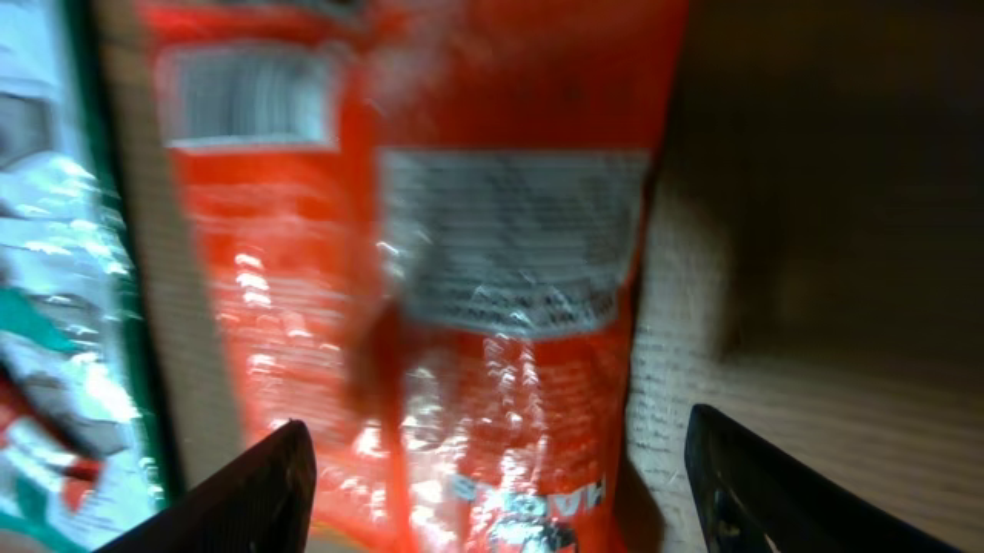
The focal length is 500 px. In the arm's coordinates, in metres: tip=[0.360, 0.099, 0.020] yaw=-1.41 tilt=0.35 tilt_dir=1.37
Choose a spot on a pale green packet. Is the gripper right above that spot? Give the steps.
Pale green packet: at (73, 351)
Spot straight below the gripper: (528, 378)
Error right in the picture ~ -0.148 m
Error up in the picture ~ -0.011 m, ignoring height (the point only appears above the landing spot because of the viewpoint)
Picture right, in the arm's axes = (cos(yaw), sin(yaw)) = (cos(-1.41), sin(-1.41)) = (0.160, -0.987)
Picture up, in the arm's axes = (-sin(yaw), cos(yaw)) = (0.987, 0.160)
Move = error right * picture right + error up * picture up = -0.148 * (0.160, -0.987) + (-0.011) * (0.987, 0.160) = (-0.035, 0.144) m
Target = tip + move = (0.360, 0.099) + (-0.035, 0.144) = (0.325, 0.243) m
Distance to move = sqrt((-0.035)**2 + 0.144**2) = 0.148 m
Lined up (within 0.02 m)? 0.148 >= 0.02, so no
